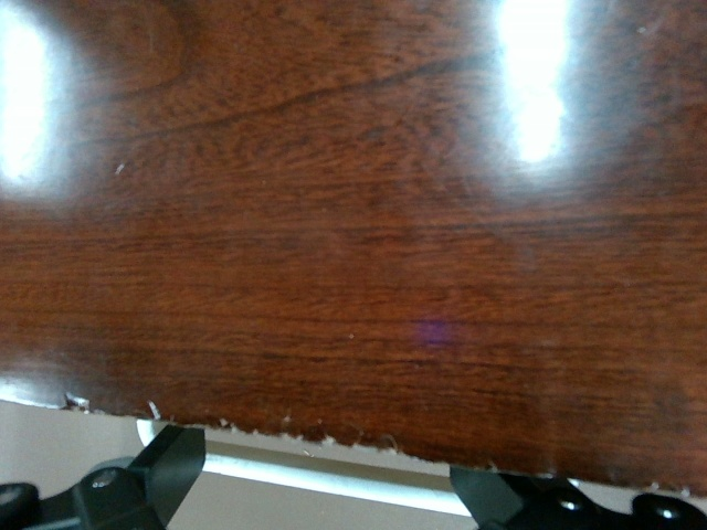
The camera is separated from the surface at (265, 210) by 10.4 cm.
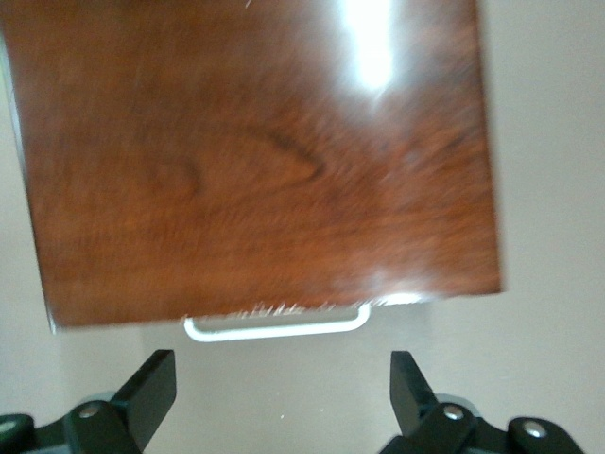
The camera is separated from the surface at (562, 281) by 44.8 cm.
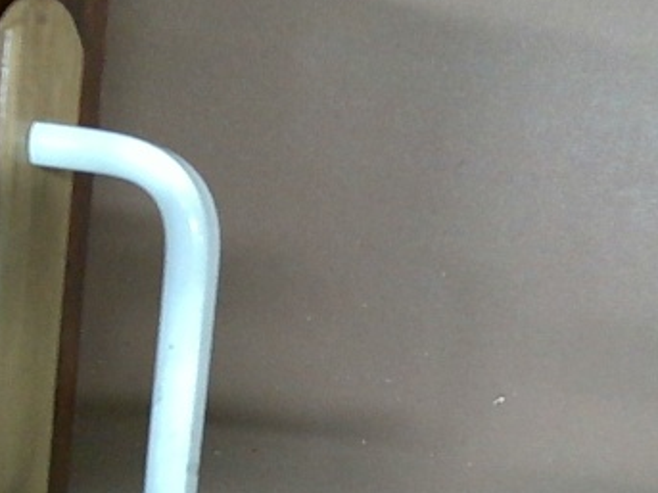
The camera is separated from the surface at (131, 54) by 28.5 cm.
